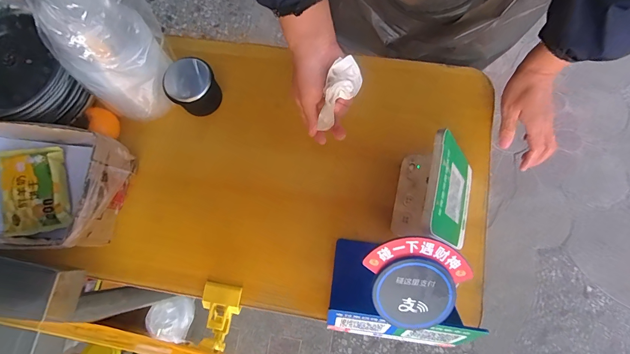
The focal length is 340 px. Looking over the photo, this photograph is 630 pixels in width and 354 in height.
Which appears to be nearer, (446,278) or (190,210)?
(446,278)

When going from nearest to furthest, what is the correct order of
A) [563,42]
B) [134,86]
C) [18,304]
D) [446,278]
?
[446,278] → [563,42] → [134,86] → [18,304]

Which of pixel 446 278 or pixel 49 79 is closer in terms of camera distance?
pixel 446 278

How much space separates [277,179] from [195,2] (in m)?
1.186

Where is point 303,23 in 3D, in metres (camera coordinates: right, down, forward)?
(-0.013, -0.173, 0.376)

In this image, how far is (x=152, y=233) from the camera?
0.491m

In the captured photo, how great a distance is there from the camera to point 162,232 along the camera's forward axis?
488 millimetres

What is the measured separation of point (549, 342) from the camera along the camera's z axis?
1052 millimetres

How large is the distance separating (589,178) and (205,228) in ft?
4.277

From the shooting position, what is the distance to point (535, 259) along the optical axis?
3.579 ft

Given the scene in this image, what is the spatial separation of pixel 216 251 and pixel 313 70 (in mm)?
284

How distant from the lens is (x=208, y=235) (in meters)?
0.484

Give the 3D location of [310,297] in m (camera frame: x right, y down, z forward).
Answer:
(-0.007, 0.165, 0.458)

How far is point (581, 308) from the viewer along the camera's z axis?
1.069 m

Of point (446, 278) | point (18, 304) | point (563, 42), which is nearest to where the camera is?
point (446, 278)

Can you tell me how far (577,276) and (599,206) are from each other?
25.0 centimetres

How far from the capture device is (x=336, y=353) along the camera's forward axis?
1.071 metres

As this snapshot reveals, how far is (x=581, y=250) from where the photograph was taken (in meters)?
1.083

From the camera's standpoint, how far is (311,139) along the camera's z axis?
1.672ft

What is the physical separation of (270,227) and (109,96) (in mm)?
289

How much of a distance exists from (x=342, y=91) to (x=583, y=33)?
0.863 ft

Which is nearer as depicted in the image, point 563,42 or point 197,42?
point 563,42

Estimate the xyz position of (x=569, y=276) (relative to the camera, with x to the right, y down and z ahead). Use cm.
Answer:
(81.7, 31.8, 107.5)
